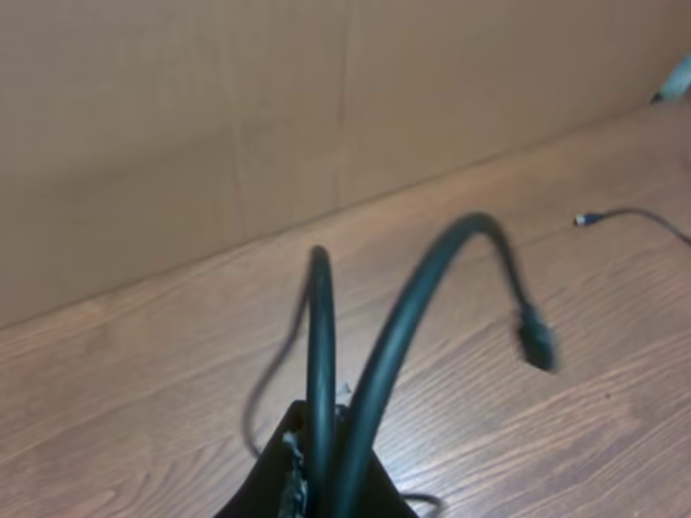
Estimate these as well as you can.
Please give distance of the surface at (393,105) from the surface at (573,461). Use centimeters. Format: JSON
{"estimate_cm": 48.7}
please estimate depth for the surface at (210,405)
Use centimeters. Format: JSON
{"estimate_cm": 56.6}
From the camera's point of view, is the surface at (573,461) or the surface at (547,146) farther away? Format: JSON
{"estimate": "surface at (547,146)"}
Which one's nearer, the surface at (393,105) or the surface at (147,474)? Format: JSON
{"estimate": "surface at (147,474)"}
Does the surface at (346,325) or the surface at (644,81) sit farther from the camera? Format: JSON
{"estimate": "surface at (644,81)"}
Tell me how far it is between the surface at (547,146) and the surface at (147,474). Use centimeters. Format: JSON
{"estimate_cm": 80.8}
